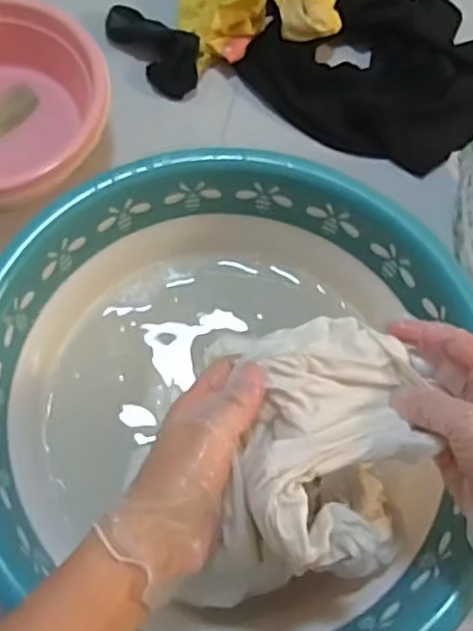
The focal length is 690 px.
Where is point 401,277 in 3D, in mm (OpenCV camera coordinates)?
(125, -29, 527)

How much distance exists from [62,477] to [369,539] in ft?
0.767

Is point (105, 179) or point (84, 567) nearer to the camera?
point (84, 567)

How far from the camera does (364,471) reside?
0.473 meters

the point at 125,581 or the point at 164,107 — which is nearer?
the point at 125,581

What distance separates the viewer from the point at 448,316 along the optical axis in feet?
1.660

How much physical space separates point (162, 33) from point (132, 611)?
2.865 ft

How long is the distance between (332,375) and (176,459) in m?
0.105

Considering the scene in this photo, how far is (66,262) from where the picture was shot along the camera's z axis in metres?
0.514

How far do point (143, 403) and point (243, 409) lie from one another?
6.96 inches

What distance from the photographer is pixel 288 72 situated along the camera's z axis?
39.78 inches

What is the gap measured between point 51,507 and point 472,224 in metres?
0.649

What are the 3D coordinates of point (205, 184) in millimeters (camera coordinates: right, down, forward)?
(-24, -102, 528)

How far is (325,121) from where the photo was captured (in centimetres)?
98.2

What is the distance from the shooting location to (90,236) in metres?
0.519

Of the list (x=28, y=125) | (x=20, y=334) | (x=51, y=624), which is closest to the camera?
(x=51, y=624)

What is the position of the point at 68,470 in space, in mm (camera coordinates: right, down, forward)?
(-126, 115, 512)

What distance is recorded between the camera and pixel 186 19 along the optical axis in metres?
1.007

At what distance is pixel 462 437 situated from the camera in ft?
1.230

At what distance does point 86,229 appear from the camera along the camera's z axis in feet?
1.680

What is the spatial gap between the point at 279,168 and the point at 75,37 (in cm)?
51.8

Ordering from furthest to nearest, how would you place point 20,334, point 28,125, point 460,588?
point 28,125
point 20,334
point 460,588

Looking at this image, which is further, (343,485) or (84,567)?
(343,485)
